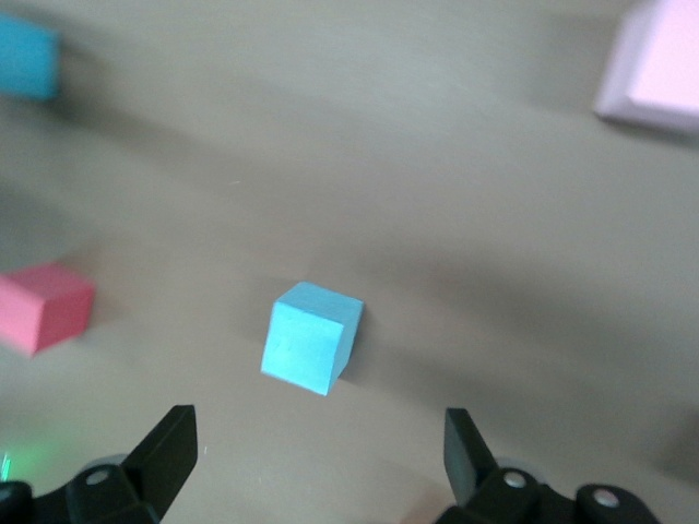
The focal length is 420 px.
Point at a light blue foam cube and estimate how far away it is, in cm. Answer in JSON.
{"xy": [27, 44], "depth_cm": 38.9}
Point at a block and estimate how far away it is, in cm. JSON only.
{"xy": [314, 322], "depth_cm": 32.3}
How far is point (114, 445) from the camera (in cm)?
49.8
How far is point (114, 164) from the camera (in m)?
0.41
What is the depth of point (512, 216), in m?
0.33
